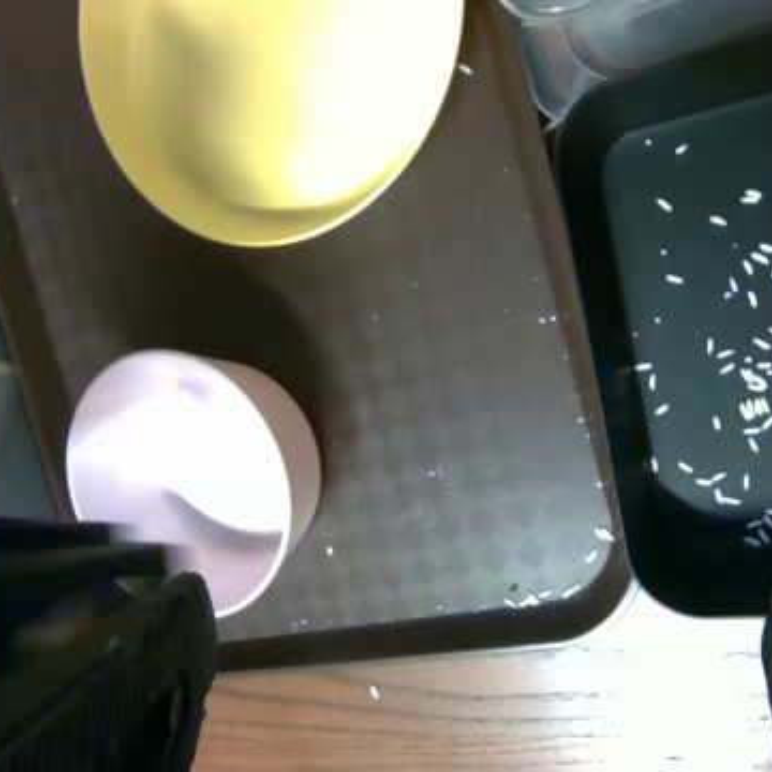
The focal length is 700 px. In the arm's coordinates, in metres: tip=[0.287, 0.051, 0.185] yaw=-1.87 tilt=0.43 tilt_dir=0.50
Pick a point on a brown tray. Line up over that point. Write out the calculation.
Brown tray: pixel (408, 318)
Where the gripper would land: (635, 411)
Error right in the image: about -0.099 m
Error up in the image: about 0.034 m
Image right, in the arm's axes = (cos(yaw), sin(yaw)) = (cos(-1.87), sin(-1.87)) = (-0.295, -0.956)
Image up, in the arm's axes = (-sin(yaw), cos(yaw)) = (0.956, -0.295)
Move = error right * image right + error up * image up = -0.099 * (-0.295, -0.956) + 0.034 * (0.956, -0.295) = (0.062, 0.085) m
Target = tip + move = (0.287, 0.051) + (0.062, 0.085) = (0.349, 0.136) m
Length of the move = sqrt(0.062^2 + 0.085^2) = 0.105 m
Lined up before the move (within 0.02 m)? 0.105 >= 0.02, so no
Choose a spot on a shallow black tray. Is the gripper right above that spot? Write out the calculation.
Shallow black tray: pixel (755, 99)
Where the gripper would land: (635, 411)
Error right in the image: about 0.039 m
Error up in the image: about 0.116 m
Image right, in the arm's axes = (cos(yaw), sin(yaw)) = (cos(-1.87), sin(-1.87)) = (-0.295, -0.956)
Image up, in the arm's axes = (-sin(yaw), cos(yaw)) = (0.956, -0.295)
Move = error right * image right + error up * image up = 0.039 * (-0.295, -0.956) + 0.116 * (0.956, -0.295) = (0.099, -0.072) m
Target = tip + move = (0.287, 0.051) + (0.099, -0.072) = (0.386, -0.021) m
Length of the move = sqrt(0.099^2 + (-0.072)^2) = 0.122 m
Lined up (within 0.02 m)? 0.122 >= 0.02, so no
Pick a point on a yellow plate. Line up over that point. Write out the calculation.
Yellow plate: pixel (269, 97)
Where the gripper would land: (635, 411)
Error right in the image: about -0.164 m
Error up in the image: about 0.131 m
Image right, in the arm's axes = (cos(yaw), sin(yaw)) = (cos(-1.87), sin(-1.87)) = (-0.295, -0.956)
Image up, in the arm's axes = (-sin(yaw), cos(yaw)) = (0.956, -0.295)
Move = error right * image right + error up * image up = -0.164 * (-0.295, -0.956) + 0.131 * (0.956, -0.295) = (0.174, 0.118) m
Target = tip + move = (0.287, 0.051) + (0.174, 0.118) = (0.461, 0.169) m
Length of the move = sqrt(0.174^2 + 0.118^2) = 0.210 m
Lined up before the move (within 0.02 m)? 0.210 >= 0.02, so no
